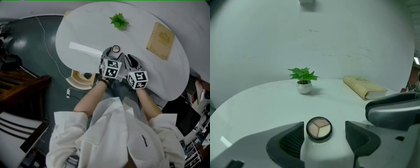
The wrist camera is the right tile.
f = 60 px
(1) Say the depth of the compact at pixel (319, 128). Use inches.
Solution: 3.8
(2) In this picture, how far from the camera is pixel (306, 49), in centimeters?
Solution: 39.2
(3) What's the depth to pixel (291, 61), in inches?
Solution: 16.4
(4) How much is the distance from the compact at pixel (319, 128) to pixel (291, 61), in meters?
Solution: 0.430
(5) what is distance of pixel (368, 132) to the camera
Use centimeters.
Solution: 3.5
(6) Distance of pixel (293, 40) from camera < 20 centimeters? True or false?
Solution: False.
